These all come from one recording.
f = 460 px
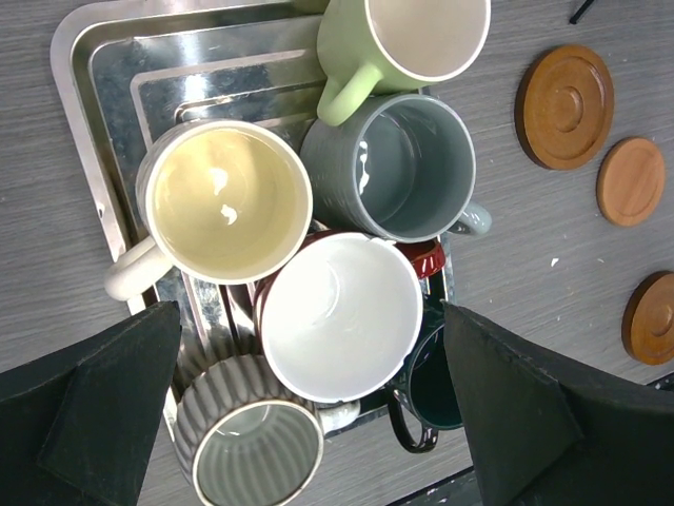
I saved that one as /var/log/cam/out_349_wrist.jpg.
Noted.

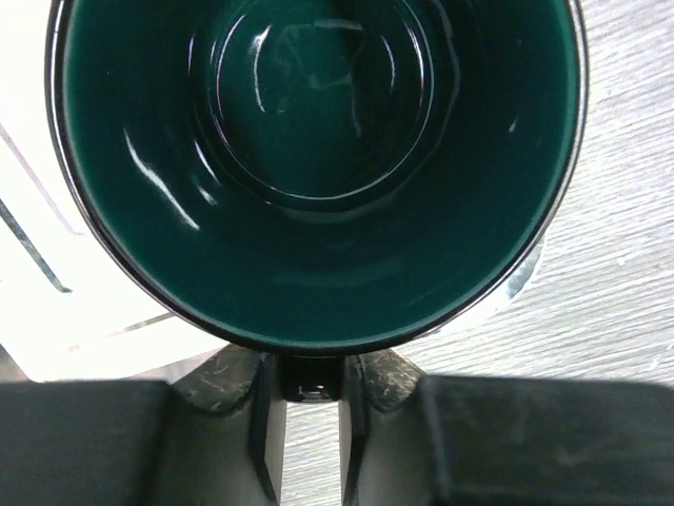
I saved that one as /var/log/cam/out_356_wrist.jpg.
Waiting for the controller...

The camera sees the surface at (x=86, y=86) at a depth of 9 cm.
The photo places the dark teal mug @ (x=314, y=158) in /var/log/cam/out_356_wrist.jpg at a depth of 16 cm.
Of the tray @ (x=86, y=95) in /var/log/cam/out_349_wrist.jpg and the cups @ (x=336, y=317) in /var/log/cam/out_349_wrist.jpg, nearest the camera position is the tray.
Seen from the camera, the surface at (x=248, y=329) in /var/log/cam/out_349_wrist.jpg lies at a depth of 35 cm.
